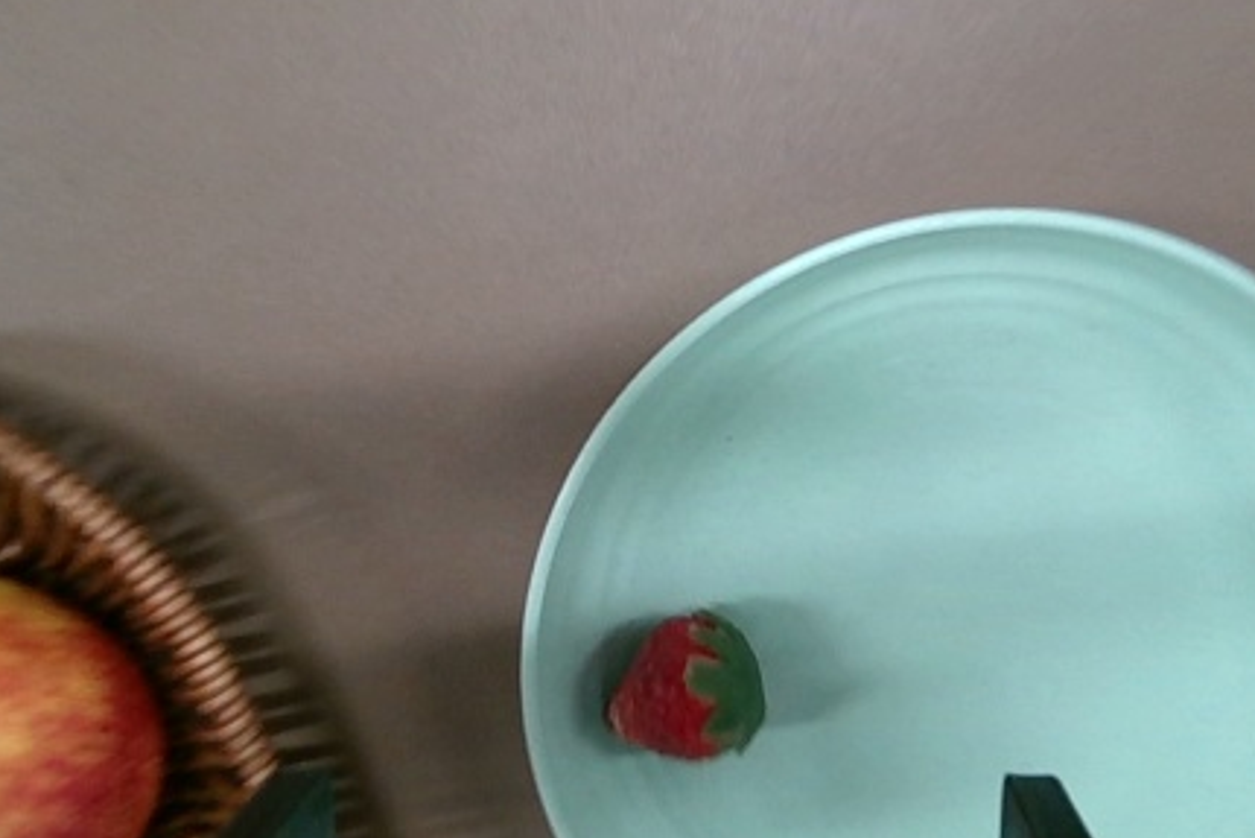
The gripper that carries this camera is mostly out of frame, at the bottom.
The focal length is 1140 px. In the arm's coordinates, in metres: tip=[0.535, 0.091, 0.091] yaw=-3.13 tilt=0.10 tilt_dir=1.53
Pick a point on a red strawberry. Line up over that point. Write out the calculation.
Red strawberry: pixel (690, 696)
Where the gripper would land: (697, 572)
Gap right in the image ≈ -0.001 m
Gap up in the image ≈ -0.017 m
Image right, in the arm's axes = (cos(yaw), sin(yaw)) = (cos(-3.13), sin(-3.13)) = (-1.000, -0.012)
Image up, in the arm's axes = (-sin(yaw), cos(yaw)) = (0.012, -1.000)
Move = gap right · image right + gap up · image up = -0.001 · (-1.000, -0.012) + (-0.017) · (0.012, -1.000) = (0.001, 0.017) m
New position = tip + move = (0.535, 0.091) + (0.001, 0.017) = (0.536, 0.108) m
Distance to move = √(0.001² + 0.017²) = 0.017 m
Already lined up (within 0.02 m)? 0.017 < 0.02, so yes
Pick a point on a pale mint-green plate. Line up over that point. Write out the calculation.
Pale mint-green plate: pixel (1040, 497)
Where the gripper would land: (697, 572)
Gap right in the image ≈ 0.077 m
Gap up in the image ≈ 0.015 m
Image right, in the arm's axes = (cos(yaw), sin(yaw)) = (cos(-3.13), sin(-3.13)) = (-1.000, -0.012)
Image up, in the arm's axes = (-sin(yaw), cos(yaw)) = (0.012, -1.000)
Move = gap right · image right + gap up · image up = 0.077 · (-1.000, -0.012) + 0.015 · (0.012, -1.000) = (-0.077, -0.016) m
New position = tip + move = (0.535, 0.091) + (-0.077, -0.016) = (0.458, 0.075) m
Distance to move = √((-0.077)² + (-0.016)²) = 0.079 m
Already lined up (within 0.02 m)? 0.079 ≥ 0.02, so no
